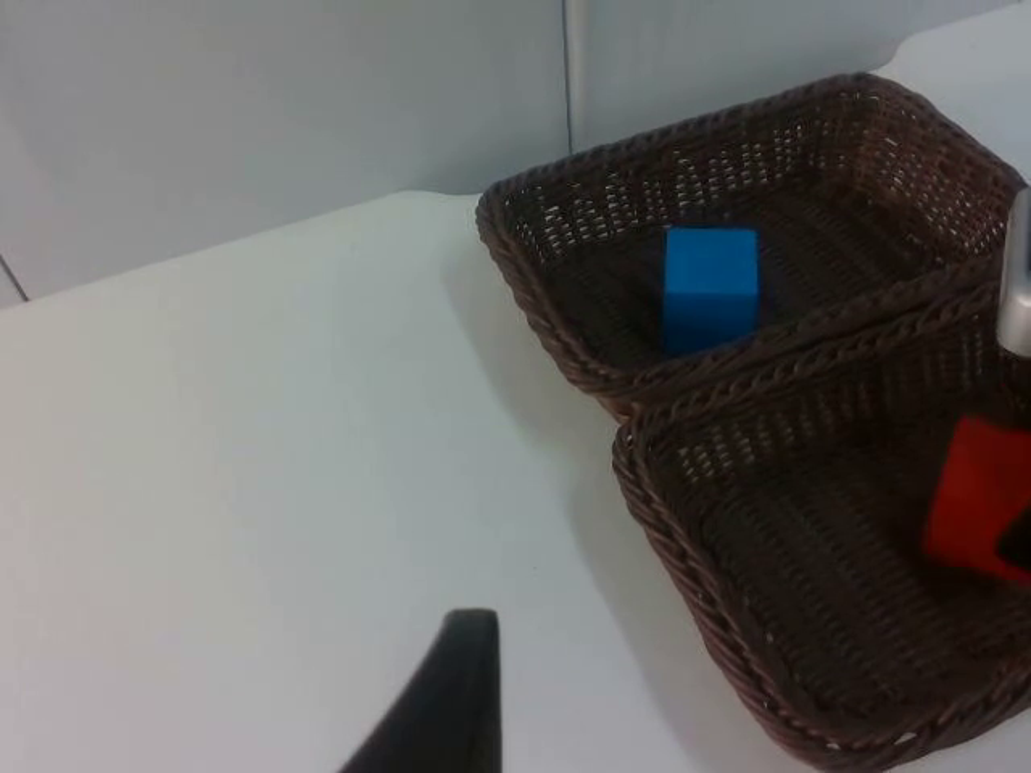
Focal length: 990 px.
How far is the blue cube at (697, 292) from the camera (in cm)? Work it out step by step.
Physical span ≈ 4.9 cm
Endpoints: (664, 292), (757, 292)
Span in pixels = 757 - 664 = 93 px
Distance from the camera = focal length * physical span / span in pixels = 990 * 4.9 / 93 = 52.2 cm
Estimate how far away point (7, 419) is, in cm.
60.1
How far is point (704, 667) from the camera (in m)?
0.462
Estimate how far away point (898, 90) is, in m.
0.628
